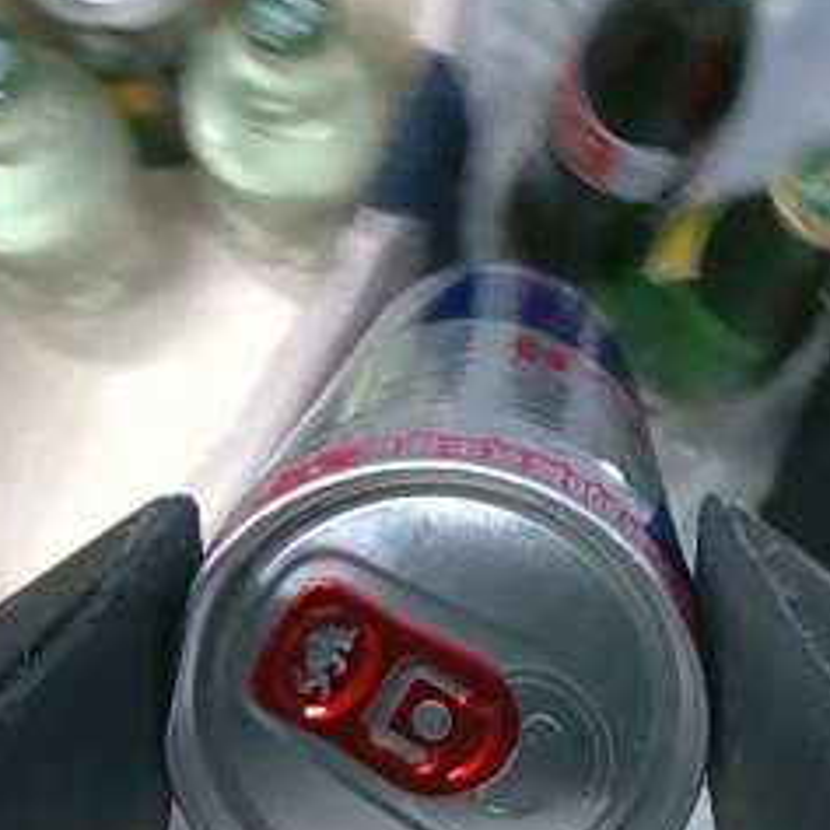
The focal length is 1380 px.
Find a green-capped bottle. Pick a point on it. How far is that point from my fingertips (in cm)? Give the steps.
Where the fingertips would meet: pixel (443, 536), depth ≈ 14.9 cm
Green-capped bottle: pixel (733, 285), depth ≈ 42.8 cm
Ahead = object depth - fingertip depth = 42.8 - 14.9 = 27.9 cm
Right of the fingertips ≈ 8.0 cm
Down from the fingertips ≈ -4.3 cm
Total distance = √(ahead² + right² + down²) = √(27.9² + 8.0² + (-4.3)²) = 29.3 cm
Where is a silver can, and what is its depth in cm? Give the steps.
Position in the image: (439, 719)
Opposite edges: (190, 616), (691, 616)
Span in pixels = 691 - 190 = 501 px
True span ≈ 4.5 cm
Distance = focal length · true span / span in pixels = 1380 · 4.5 / 501 = 12.4 cm
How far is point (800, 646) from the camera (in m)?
0.10
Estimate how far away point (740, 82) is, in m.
0.39
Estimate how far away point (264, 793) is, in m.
0.13
